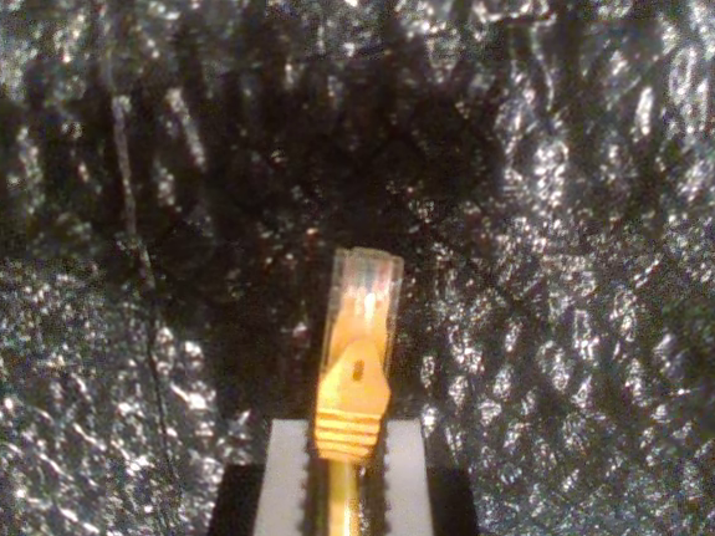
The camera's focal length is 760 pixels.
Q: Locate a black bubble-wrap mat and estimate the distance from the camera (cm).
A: (595, 355), 15.8 cm
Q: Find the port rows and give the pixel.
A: I don't see any port rows in this image.
